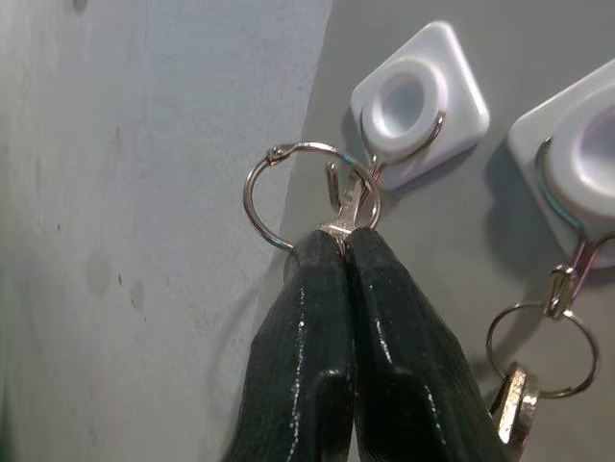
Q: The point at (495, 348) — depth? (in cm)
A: 11 cm
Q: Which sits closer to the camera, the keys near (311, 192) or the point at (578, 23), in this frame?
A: the point at (578, 23)
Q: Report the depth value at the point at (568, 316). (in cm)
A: 9 cm
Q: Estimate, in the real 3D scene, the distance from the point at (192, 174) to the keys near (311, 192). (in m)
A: 0.11 m
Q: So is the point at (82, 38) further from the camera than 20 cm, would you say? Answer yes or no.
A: yes
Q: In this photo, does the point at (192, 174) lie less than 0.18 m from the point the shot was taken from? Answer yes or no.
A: no
